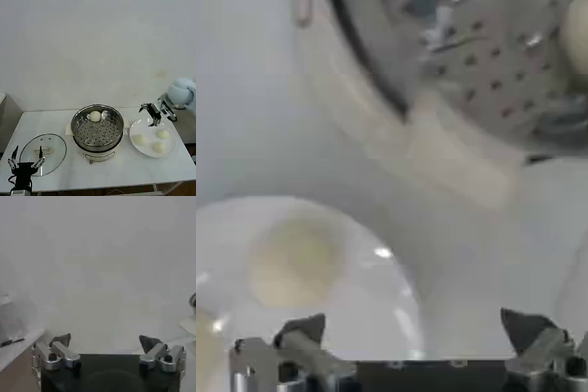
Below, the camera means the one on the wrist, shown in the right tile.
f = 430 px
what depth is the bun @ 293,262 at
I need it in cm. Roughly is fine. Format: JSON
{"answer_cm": 41}

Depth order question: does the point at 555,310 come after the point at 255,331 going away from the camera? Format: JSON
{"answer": true}

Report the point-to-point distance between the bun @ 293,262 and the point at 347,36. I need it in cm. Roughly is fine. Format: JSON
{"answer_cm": 22}

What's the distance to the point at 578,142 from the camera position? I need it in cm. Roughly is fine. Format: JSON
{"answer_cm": 29}

